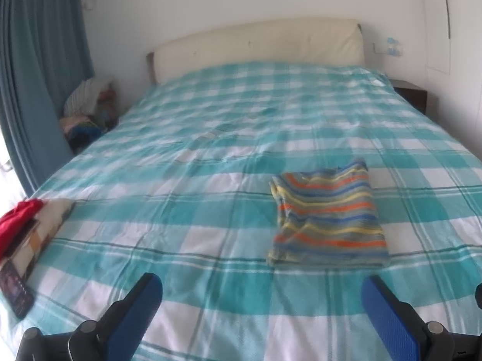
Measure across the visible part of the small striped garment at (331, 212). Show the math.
Physical span ≈ 17.1 cm
Edge pixels: (277, 213), (376, 212)
Span in pixels = √((376 - 277)² + (213 - 212)²) = 99 px
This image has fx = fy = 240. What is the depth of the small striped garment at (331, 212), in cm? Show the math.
Distance = focal length · physical span / span in pixels = 240 · 17.1 / 99 = 41.5 cm
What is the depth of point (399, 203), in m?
0.400
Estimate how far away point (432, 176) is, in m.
0.446
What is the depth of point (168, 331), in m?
0.274
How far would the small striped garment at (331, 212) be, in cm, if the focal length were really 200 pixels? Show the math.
Distance = focal length · physical span / span in pixels = 200 · 17.1 / 99 = 34.5 cm
